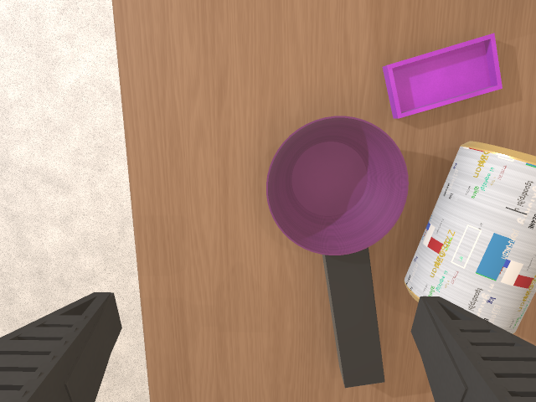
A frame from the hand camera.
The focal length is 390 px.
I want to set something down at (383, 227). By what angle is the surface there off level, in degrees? 67°
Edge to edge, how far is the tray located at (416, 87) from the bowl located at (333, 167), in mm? 26 millimeters
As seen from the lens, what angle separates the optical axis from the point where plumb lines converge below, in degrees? 13°
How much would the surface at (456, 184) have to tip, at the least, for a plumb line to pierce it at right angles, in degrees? 83°
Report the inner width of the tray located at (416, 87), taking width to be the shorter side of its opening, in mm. 31 millimeters
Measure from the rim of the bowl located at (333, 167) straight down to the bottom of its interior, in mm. 33 millimeters
